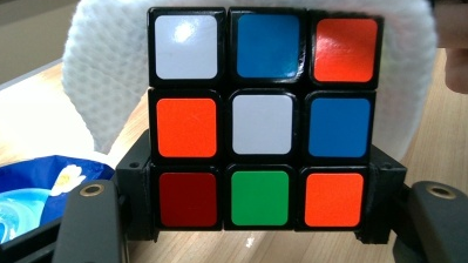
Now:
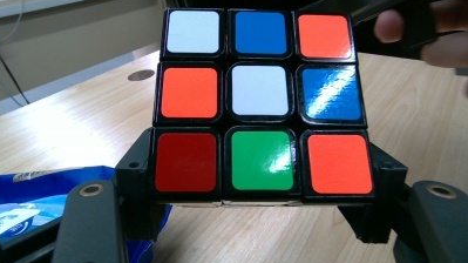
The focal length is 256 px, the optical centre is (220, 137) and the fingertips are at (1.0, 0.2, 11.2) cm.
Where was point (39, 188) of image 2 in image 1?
out of view
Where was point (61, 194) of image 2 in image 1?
[11, 190]
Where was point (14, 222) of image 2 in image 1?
out of view
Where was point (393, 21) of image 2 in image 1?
out of view
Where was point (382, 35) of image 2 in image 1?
out of view
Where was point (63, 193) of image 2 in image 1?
[14, 188]
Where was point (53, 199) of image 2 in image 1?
[1, 196]
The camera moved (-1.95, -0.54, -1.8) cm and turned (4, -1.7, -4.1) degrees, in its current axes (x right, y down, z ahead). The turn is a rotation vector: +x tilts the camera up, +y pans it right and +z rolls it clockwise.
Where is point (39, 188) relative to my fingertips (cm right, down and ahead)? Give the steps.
Match in image 1: out of view, so can't triangulate
Depth ~ 19.6 cm
Right of the camera ~ -14.0 cm
Down from the camera ~ 4.0 cm
Offset = (right, down, depth) - fingertips = (-14.0, 4.0, 19.6) - (1.0, 0.2, 11.2) = (-15.0, 3.8, 8.4) cm
Is that point where the fingertips would close? no
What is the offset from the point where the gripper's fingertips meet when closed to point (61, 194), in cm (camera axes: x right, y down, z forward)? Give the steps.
Match in image 1: (11, 190)
Lens distortion: small
Corrected for the turn = (11, 190) rotated by (-4, 1.7, 4.1) degrees = (17, 193)
Shift in x = 17 - 61 = -44 px
Pixels from centre = 17 - 220 = -203 px
Depth = (focal length * move right - pixels from centre * move ahead) / shift = (256 * (-1.95) - (-203) * (-1.8)) / (-44) = (-499.2 - 365.4) / (-44) = -864.6 / (-44) = 19.7 cm
Right of the camera = (x - centre x) * depth / focal length = (61 - 220) * 19.7 / 256 = -12.2 cm
Down from the camera = (y - centre y) * depth / focal length = (194 - 137) * 19.7 / 256 = 4.4 cm
Offset = (right, down, depth) - fingertips = (-12.2, 4.4, 19.7) - (1.0, 0.2, 11.2) = (-13.2, 4.2, 8.5) cm
Is that point where the fingertips would close? no
